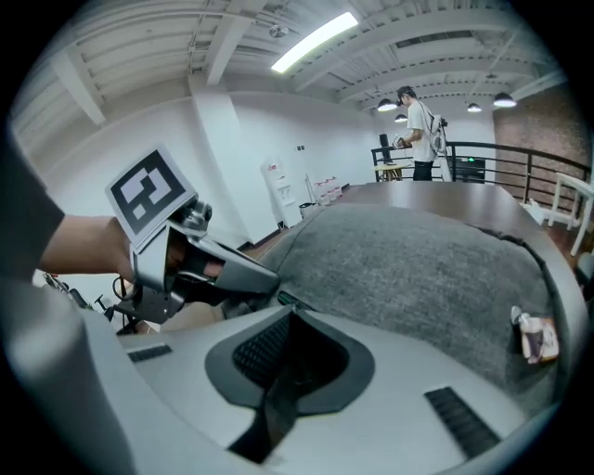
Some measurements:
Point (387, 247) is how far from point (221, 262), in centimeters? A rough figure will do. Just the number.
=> 15
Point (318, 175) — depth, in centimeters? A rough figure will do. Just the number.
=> 294
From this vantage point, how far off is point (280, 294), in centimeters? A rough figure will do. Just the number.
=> 13
